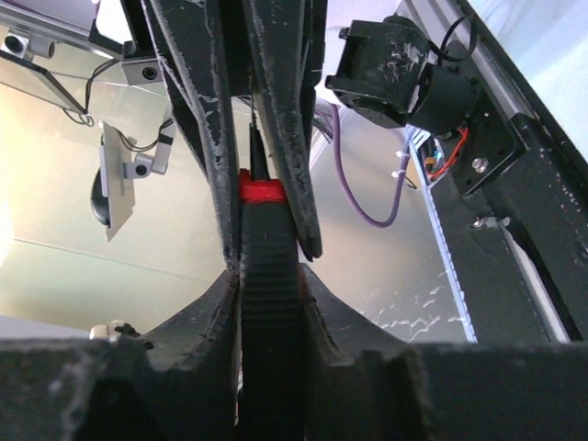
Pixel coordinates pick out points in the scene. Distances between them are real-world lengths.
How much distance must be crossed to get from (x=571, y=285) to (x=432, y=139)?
0.242m

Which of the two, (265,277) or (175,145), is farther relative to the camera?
(175,145)

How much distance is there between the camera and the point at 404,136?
0.530 m

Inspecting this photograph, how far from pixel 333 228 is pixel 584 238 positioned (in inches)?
15.92

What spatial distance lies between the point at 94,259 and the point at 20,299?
456mm

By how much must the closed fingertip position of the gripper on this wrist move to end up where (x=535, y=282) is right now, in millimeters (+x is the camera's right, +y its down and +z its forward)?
(194, 29, 162)

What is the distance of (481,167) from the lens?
0.378 m

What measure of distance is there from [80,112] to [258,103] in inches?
33.02

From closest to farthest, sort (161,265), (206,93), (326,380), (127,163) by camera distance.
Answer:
(326,380) < (206,93) < (127,163) < (161,265)

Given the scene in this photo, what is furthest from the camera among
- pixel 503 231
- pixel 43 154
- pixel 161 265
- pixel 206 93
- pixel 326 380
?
pixel 161 265

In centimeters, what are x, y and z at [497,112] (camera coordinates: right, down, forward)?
(18.9, -10.1, 37.9)

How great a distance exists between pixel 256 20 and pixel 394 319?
1.337ft

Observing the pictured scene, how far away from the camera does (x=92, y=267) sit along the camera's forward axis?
152.1 centimetres

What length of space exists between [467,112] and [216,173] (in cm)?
37.6

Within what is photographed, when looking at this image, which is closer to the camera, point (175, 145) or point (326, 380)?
point (326, 380)

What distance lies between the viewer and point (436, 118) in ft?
1.338

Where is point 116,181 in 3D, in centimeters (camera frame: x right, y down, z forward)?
(-31.8, -7.0, 68.5)

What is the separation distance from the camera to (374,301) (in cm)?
49.8

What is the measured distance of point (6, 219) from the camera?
52.70 inches

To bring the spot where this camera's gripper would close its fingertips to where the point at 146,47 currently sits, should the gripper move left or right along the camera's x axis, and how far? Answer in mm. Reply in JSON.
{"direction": "left", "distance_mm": 46}

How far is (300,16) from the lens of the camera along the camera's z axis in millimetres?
101

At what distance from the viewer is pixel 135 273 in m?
1.558

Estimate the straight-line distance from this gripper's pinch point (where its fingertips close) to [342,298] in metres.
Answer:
0.447

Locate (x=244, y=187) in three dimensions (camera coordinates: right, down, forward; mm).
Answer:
(-14, -9, 111)

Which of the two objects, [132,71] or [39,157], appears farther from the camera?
[39,157]

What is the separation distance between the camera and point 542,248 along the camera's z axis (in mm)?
313

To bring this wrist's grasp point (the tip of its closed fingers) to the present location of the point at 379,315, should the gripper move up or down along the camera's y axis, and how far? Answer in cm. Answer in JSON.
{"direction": "down", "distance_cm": 9.5}
